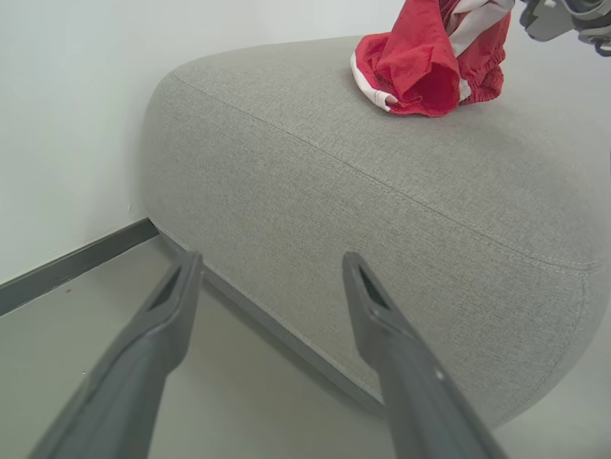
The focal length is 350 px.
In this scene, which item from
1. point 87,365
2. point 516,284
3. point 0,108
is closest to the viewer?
point 516,284

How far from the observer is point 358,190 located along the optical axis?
0.329 meters

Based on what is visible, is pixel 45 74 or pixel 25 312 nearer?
pixel 45 74

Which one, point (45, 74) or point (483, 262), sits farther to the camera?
point (45, 74)

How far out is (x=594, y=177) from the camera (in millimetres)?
403

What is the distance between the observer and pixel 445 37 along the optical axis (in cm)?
36.8

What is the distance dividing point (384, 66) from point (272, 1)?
33.5 cm

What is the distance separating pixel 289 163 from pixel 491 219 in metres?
0.183

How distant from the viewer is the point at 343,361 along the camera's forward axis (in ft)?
1.281

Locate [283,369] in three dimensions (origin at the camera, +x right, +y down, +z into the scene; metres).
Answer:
(-0.031, 0.203, 0.500)

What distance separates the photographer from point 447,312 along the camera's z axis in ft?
1.005

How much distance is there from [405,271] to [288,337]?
195 millimetres

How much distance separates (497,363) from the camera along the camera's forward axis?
303 mm

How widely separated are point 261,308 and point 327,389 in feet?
0.537

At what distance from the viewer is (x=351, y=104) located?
1.263ft

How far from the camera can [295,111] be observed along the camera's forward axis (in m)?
0.373

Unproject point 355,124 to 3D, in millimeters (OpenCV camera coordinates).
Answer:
(49, -103, 363)

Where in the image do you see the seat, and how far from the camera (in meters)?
[383,213], 0.320 meters
